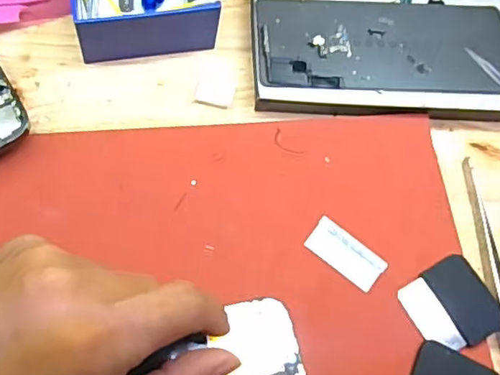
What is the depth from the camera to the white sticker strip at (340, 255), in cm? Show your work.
Opposite edges: (313, 229), (378, 279)
True size parallel to the image plane ≈ 4.2 cm
Apparent size = √((378 - 313)² + (279 - 229)²) = 82 px
Focal length ≈ 550 px
Distance = focal length · true size / apparent size = 550 · 4.2 / 82 = 28.2 cm
